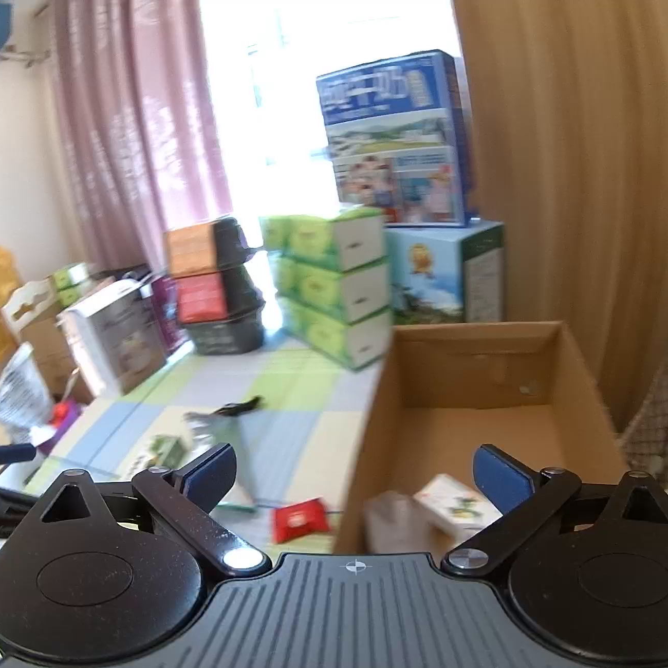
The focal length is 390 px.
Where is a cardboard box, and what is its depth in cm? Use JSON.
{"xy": [446, 274], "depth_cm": 54.5}
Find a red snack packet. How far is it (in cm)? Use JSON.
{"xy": [303, 518], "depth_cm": 38.2}
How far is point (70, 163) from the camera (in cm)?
144.8
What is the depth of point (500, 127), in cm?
54.8
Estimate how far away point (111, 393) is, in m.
0.68
